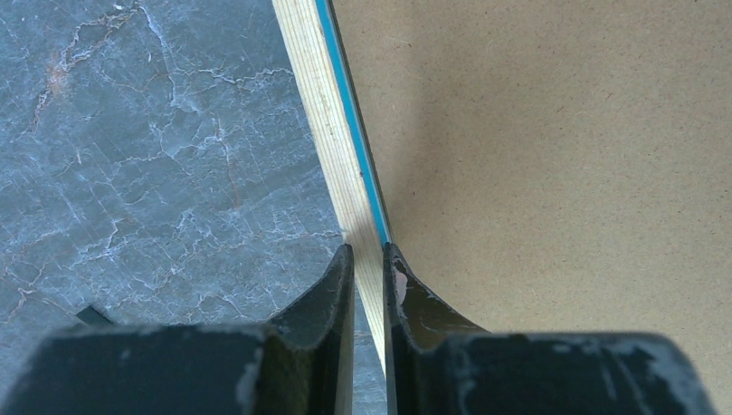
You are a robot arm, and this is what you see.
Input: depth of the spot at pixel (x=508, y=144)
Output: About 5.5 in
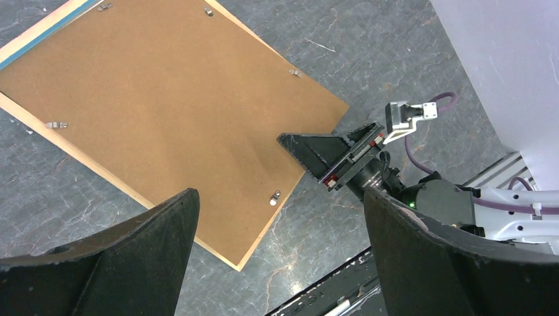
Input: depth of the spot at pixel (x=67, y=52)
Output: About 16.1 in
